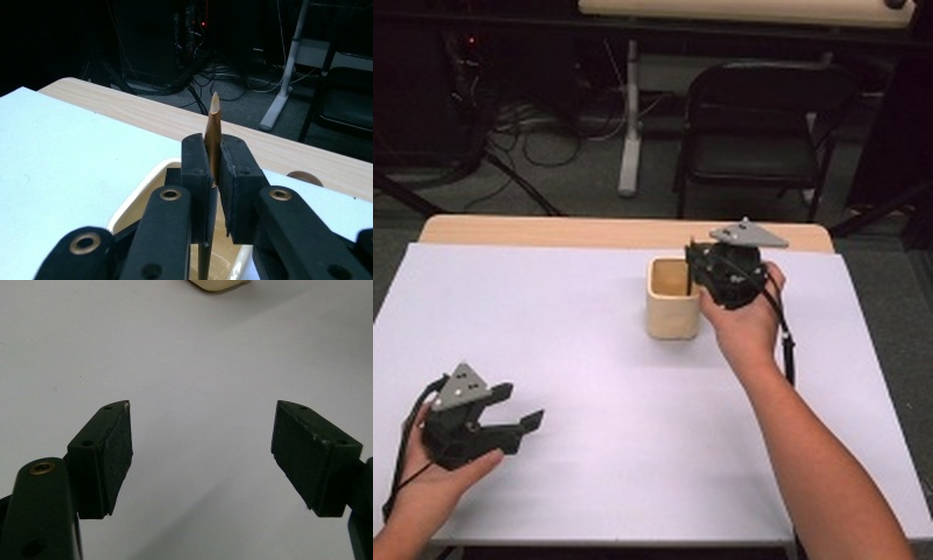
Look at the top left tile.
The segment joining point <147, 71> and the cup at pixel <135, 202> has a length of 1.58 metres.
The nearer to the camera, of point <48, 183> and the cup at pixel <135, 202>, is the cup at pixel <135, 202>.
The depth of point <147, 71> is 1.65 metres.
